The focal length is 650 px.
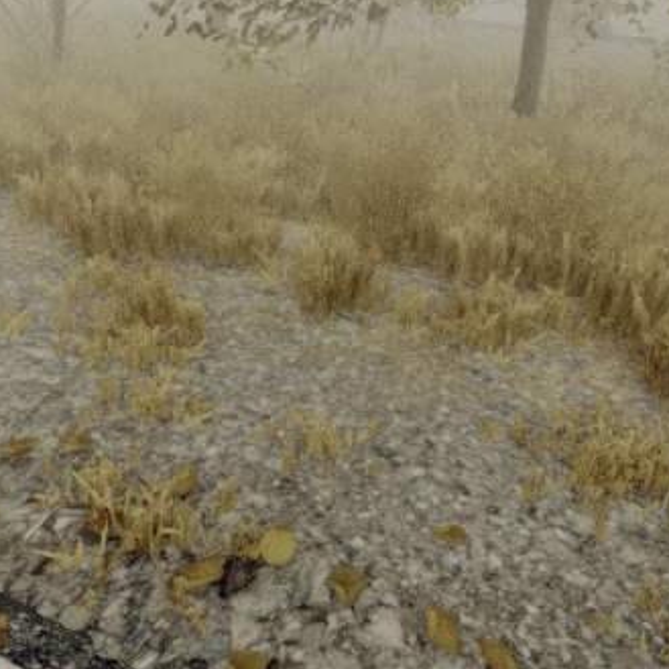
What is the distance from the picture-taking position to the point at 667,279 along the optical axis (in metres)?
3.39

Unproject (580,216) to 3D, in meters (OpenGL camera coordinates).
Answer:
(1.44, 0.67, -3.96)

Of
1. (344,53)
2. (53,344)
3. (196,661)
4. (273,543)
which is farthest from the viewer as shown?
(344,53)

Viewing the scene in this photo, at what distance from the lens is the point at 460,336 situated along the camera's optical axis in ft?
10.5

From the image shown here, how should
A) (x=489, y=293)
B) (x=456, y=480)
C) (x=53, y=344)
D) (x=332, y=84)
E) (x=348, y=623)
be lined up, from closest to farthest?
(x=348, y=623) < (x=456, y=480) < (x=53, y=344) < (x=489, y=293) < (x=332, y=84)

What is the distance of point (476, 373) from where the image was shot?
9.68 ft

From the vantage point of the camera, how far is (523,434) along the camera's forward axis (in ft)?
8.02

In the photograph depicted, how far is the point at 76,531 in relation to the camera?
1.81 m

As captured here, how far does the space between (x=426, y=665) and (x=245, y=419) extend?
114 cm

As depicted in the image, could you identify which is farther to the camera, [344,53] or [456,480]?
[344,53]

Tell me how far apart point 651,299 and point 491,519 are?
76.4 inches

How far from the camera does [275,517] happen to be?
1985 mm

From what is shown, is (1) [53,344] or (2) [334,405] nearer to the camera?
(2) [334,405]

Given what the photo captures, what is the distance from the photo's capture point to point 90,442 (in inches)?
83.3

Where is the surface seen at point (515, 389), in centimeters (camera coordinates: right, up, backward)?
(78, -25, -286)

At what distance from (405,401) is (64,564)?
1482 millimetres

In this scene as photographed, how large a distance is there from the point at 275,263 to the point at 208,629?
2.48 metres

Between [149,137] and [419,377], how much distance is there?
293 centimetres

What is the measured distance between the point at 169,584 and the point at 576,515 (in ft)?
4.37

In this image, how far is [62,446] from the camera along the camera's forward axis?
2088mm

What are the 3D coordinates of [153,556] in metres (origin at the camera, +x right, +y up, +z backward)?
(-0.49, -0.60, -1.68)

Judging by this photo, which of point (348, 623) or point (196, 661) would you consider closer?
point (196, 661)

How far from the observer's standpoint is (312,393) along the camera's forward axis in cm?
265
